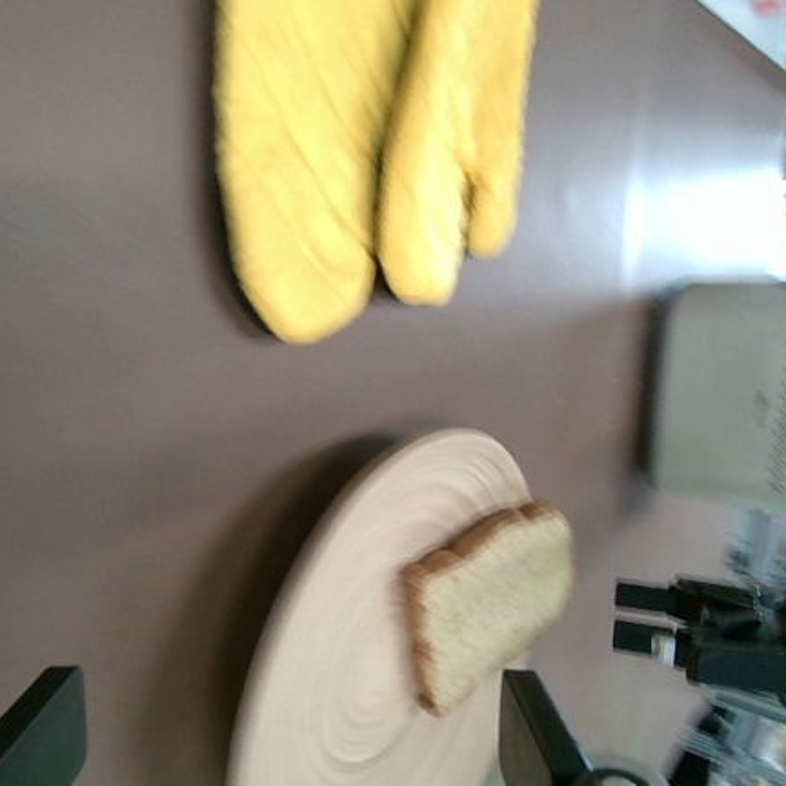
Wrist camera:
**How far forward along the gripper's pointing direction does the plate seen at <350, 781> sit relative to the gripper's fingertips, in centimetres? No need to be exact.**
roughly 25cm

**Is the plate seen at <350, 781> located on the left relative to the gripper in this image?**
nope

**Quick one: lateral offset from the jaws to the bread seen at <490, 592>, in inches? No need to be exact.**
4in to the right

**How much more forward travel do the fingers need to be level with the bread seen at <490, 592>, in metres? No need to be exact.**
roughly 0.31m

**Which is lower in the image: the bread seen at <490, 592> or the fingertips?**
the fingertips

